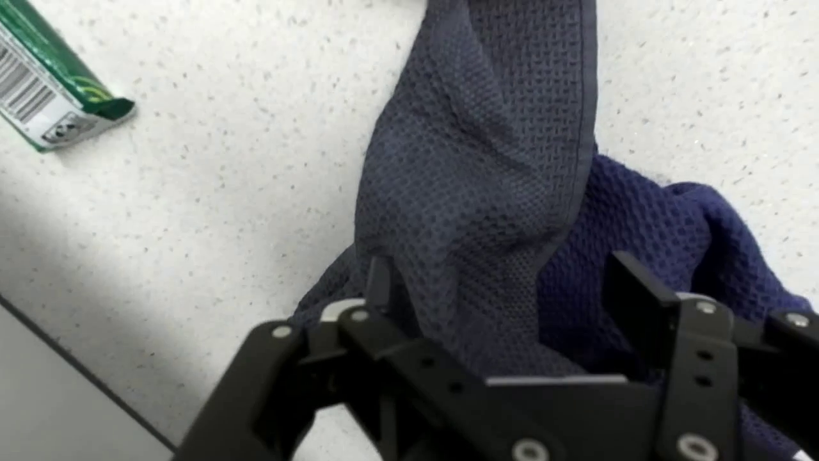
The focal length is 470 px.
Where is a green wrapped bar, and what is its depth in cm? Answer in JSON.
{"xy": [47, 83], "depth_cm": 21.1}
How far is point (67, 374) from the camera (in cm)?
30.2
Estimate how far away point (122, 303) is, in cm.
29.0
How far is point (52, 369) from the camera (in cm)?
29.6
